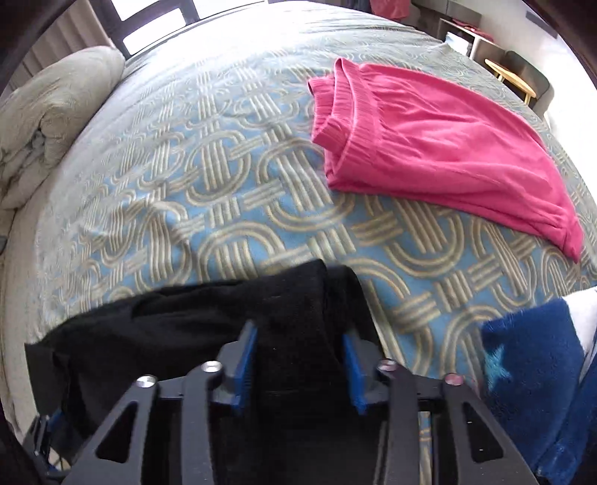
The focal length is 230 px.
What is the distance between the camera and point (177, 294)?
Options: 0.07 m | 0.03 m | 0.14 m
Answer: 0.14 m
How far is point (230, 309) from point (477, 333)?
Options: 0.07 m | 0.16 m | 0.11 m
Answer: 0.16 m
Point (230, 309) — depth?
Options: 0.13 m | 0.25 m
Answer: 0.13 m
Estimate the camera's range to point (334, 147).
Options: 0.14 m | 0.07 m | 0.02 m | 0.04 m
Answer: 0.14 m
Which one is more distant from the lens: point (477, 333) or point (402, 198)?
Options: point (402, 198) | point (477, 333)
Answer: point (402, 198)
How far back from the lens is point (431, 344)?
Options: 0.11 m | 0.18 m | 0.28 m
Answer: 0.11 m
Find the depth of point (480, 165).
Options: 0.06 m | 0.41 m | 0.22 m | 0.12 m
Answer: 0.12 m
